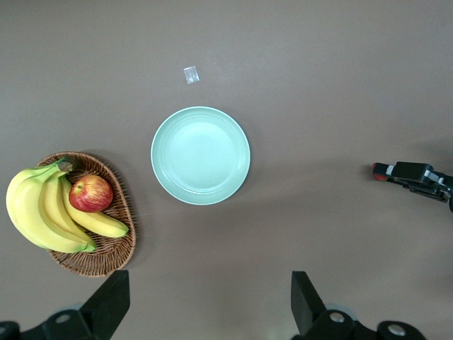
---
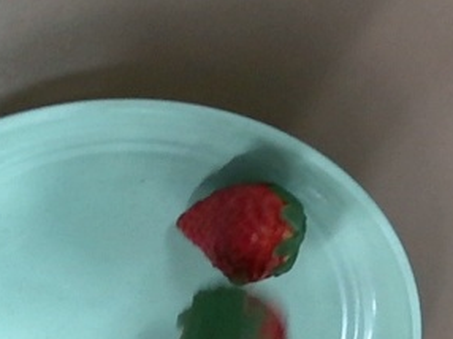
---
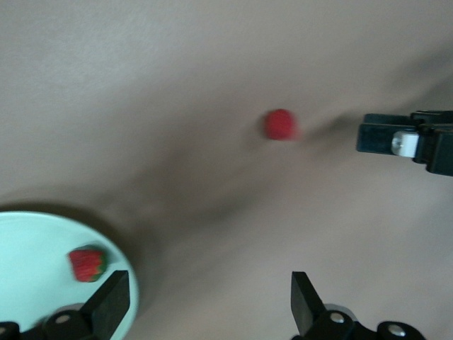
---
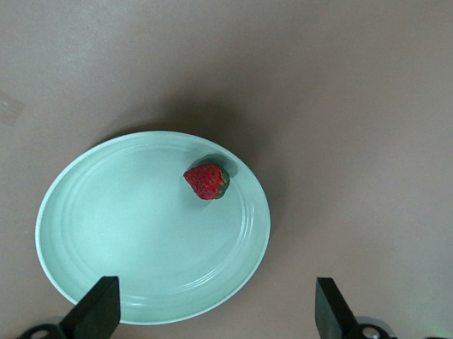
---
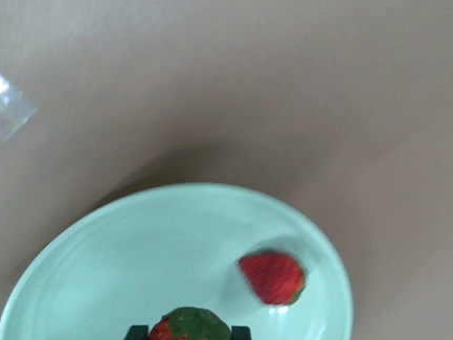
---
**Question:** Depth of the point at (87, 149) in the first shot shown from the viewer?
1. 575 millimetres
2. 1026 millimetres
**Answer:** 1

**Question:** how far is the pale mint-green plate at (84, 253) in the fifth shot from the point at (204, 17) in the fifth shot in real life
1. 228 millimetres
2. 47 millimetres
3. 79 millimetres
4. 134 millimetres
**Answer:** 4

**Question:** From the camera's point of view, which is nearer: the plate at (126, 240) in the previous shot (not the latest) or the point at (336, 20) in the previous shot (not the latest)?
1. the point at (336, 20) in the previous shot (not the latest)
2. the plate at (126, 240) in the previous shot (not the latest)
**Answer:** 1

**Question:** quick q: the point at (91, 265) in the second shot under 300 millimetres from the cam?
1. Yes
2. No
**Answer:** 1

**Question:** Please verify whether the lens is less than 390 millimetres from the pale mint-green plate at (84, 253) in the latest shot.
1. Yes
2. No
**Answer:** 1

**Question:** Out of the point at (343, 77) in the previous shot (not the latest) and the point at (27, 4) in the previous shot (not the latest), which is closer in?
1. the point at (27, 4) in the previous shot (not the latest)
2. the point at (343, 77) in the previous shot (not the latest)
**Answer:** 1

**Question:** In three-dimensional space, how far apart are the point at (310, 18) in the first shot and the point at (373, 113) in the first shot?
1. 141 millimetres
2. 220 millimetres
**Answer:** 2

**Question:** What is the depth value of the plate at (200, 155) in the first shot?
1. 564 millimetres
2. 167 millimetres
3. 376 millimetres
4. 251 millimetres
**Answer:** 1

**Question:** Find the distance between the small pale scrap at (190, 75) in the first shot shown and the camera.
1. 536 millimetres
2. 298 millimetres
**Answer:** 1

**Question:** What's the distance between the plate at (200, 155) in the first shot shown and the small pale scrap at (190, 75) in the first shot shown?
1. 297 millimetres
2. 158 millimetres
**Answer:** 2

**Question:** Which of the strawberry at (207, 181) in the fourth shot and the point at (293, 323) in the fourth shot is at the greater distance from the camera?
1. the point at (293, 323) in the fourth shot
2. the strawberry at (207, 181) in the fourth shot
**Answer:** 1

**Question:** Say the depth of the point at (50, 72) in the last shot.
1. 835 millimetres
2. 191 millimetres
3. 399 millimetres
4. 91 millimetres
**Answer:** 2

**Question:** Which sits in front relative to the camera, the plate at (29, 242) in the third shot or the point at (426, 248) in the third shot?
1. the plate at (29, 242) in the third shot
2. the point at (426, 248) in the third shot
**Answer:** 1

